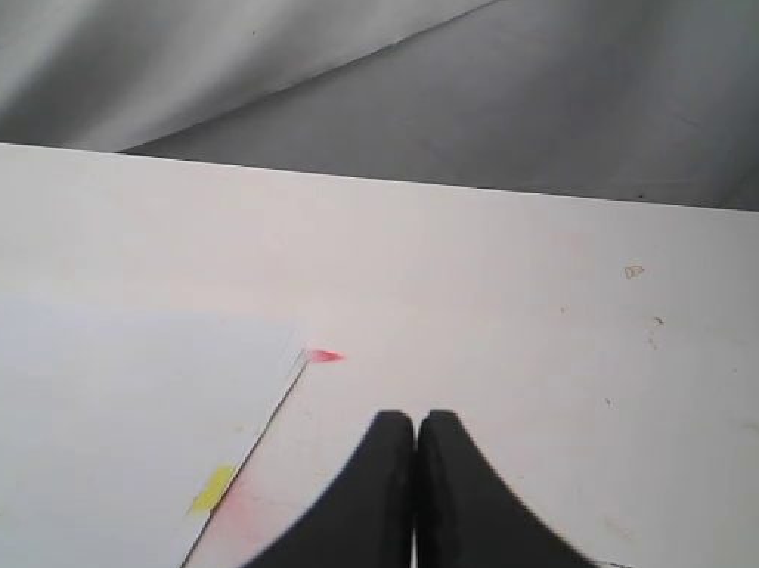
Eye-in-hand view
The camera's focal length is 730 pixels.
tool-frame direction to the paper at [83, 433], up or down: Down.
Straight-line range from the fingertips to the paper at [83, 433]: 32.6 cm.
